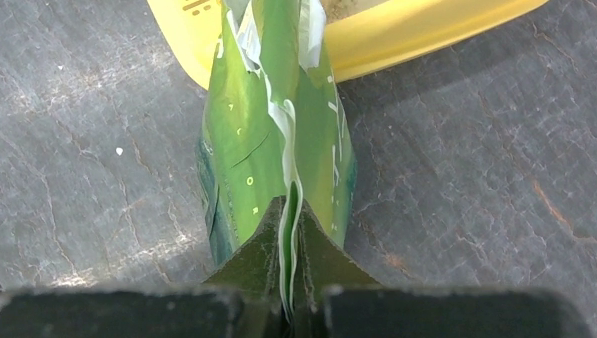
distance the spot at (46,62) and the spot at (578,289)
[mm] Answer in JSON.

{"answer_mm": 589}

the depth at the spot at (578,289)? [mm] Answer in JSON.

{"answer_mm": 456}

Find the distance between the spot at (537,334) and the camera. [mm] Answer in JSON.

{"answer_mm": 32}

How far does the camera sit from the spot at (433,281)? [mm] Answer in JSON.

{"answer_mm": 444}

i need the depth for the spot at (87,29)
[mm] Answer in JSON.

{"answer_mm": 412}

What's the distance from my viewpoint to the spot at (324,278)? [mm] Answer in JSON.

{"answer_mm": 82}

How far is the spot at (427,125) from where the picture was taken? [mm] Answer in JSON.

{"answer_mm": 439}

